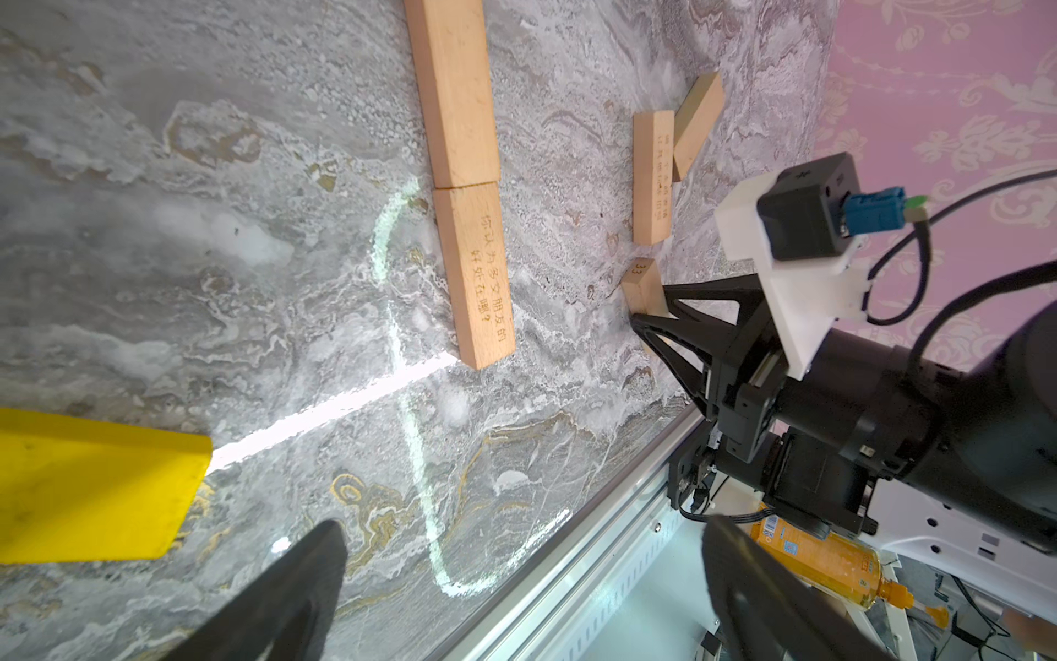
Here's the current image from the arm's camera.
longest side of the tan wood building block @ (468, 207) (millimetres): 73
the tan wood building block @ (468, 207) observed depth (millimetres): 149
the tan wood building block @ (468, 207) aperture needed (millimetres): 27
